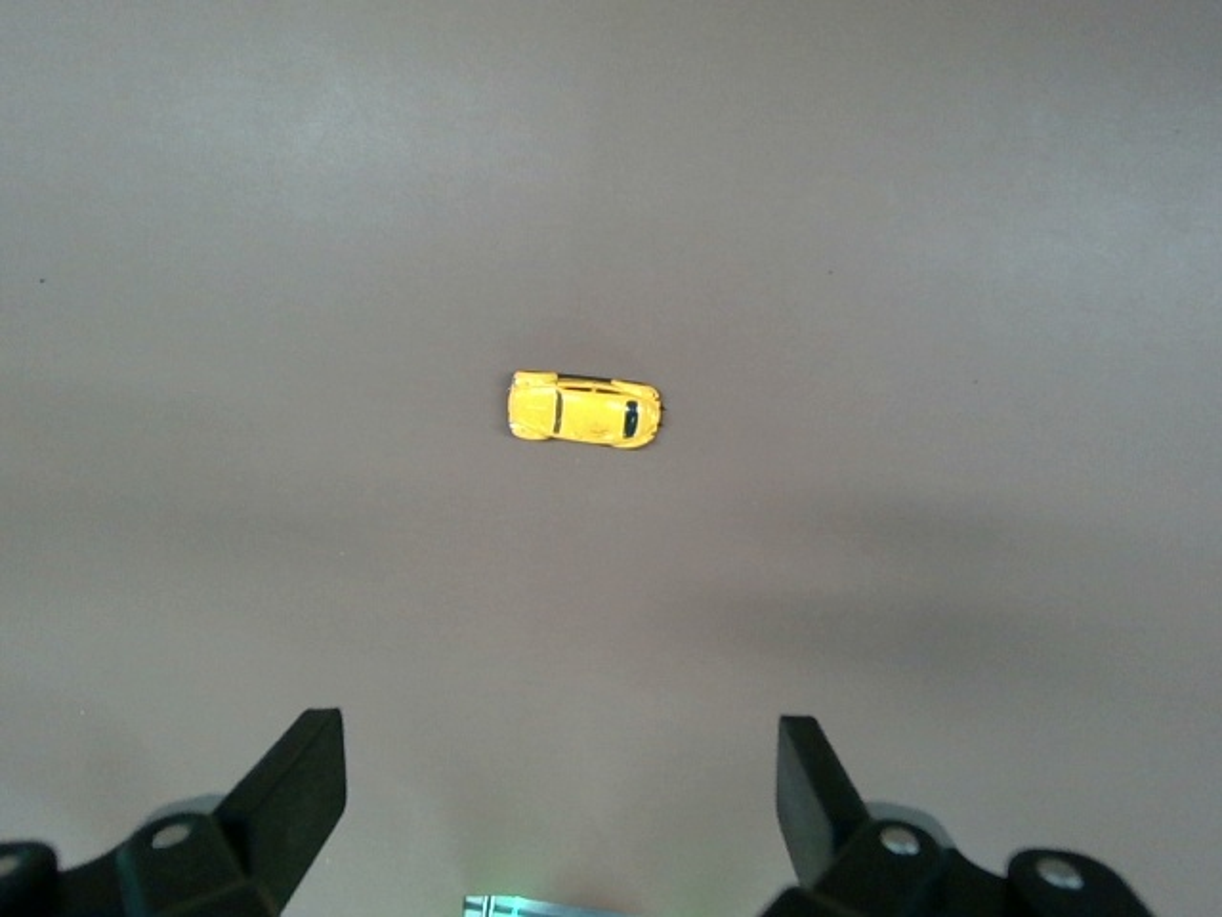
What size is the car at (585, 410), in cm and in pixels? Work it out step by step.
Real size: about 10.8 cm
Edges: (506, 403), (662, 418)
Apparent size = sqrt((662 - 506)^2 + (418 - 403)^2) = 157 px
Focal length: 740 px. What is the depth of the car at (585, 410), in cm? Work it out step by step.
Depth = focal length * real size / apparent size = 740 * 10.8 / 157 = 50.9 cm
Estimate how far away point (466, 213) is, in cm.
50.5
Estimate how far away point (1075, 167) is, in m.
0.48
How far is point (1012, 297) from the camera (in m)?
0.50
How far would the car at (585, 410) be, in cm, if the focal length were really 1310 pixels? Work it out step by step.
Depth = focal length * real size / apparent size = 1310 * 10.8 / 157 = 90.1 cm
